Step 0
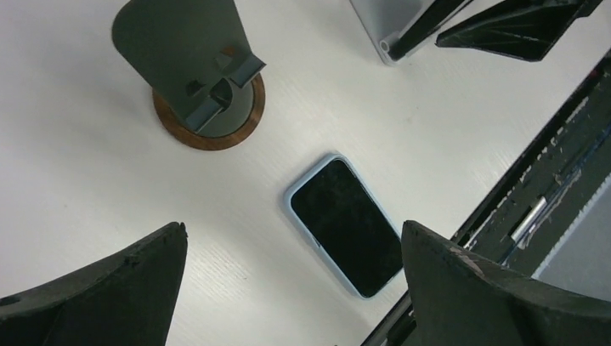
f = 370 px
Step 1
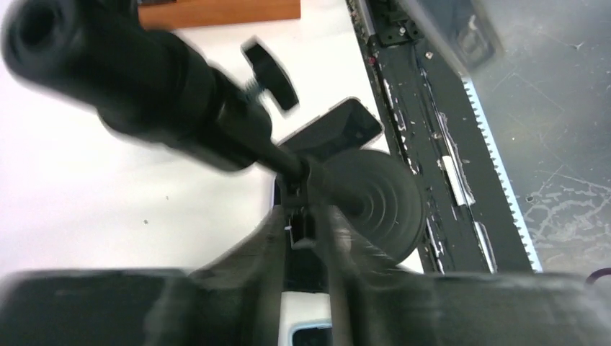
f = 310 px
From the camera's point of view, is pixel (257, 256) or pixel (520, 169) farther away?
Pixel (520, 169)
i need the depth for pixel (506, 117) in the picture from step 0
0.434 meters
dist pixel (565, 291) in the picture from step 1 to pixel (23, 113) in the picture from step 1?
0.617 meters
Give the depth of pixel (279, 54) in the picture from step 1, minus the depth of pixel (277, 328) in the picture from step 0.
0.111 meters
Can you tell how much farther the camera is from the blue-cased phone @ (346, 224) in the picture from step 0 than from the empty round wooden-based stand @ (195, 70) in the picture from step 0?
0.138 meters
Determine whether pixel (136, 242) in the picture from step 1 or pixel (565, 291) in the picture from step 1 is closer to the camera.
Pixel (565, 291) in the picture from step 1
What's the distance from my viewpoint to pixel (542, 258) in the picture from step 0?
0.479 meters
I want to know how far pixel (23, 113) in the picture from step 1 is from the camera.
0.449 meters
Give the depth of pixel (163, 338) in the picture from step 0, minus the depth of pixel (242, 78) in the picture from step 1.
-0.341 meters
